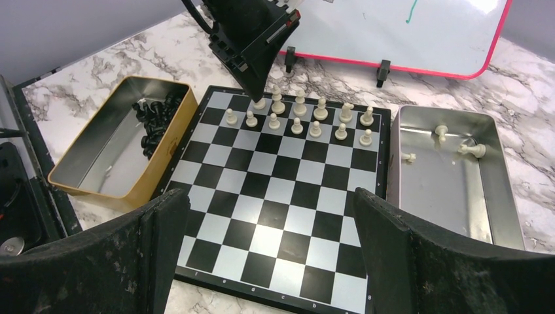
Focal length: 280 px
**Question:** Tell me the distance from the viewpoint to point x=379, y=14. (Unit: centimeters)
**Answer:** 41.9 cm

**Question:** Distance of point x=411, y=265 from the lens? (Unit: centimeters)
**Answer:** 8.3 cm

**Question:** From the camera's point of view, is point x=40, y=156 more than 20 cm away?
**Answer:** yes

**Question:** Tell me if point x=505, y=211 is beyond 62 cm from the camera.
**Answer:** no

